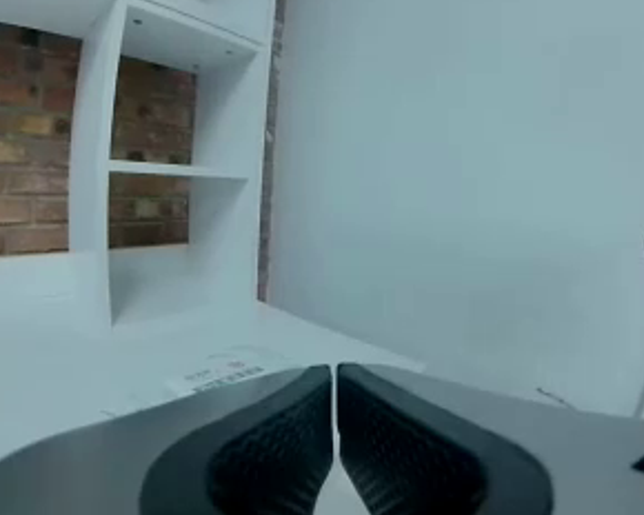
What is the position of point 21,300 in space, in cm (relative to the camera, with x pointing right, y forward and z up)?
(-52.3, 47.5, -9.2)

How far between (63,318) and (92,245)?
137mm

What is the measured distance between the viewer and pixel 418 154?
2.358 feet

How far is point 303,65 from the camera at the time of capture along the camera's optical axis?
88.4 cm

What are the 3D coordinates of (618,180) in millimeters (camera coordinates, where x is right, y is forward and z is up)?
(540, 480, 122)

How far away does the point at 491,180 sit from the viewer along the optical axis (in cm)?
62.8

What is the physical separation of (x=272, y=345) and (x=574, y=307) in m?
0.56

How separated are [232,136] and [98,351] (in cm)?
44.3

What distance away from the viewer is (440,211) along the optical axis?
706 mm

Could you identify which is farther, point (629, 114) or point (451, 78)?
point (451, 78)

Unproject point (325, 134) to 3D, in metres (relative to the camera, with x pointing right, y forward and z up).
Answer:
(0.009, 0.870, 0.336)

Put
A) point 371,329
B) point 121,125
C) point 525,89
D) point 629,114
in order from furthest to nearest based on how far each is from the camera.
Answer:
point 371,329, point 121,125, point 525,89, point 629,114

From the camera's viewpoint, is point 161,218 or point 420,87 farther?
point 161,218

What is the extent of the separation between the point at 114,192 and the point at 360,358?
61.8 cm

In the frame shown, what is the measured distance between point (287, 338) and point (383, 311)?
1.250 feet

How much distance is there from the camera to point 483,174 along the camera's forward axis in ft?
2.09

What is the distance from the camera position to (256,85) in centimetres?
56.4

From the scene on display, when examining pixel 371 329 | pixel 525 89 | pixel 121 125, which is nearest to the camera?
pixel 525 89

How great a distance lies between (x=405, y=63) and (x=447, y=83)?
4.83 inches

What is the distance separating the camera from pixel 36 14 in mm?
357

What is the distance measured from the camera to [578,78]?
0.48 meters

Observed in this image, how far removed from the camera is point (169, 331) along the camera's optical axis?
474 millimetres

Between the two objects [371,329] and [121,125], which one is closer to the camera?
[121,125]
